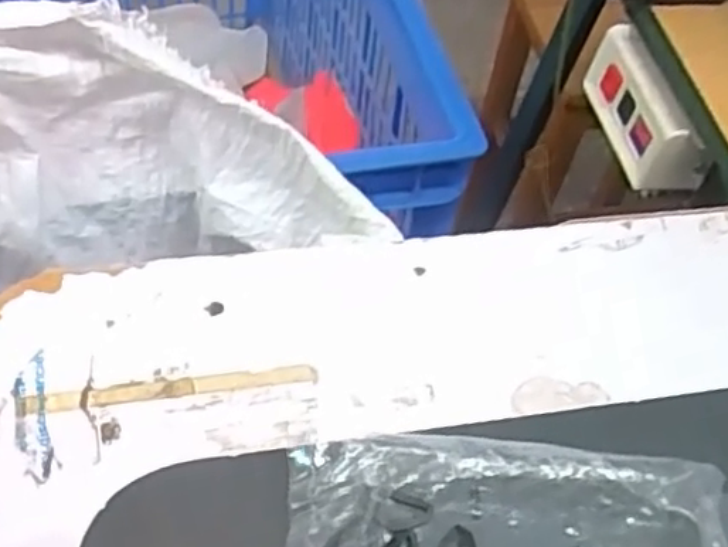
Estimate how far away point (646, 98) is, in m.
0.558
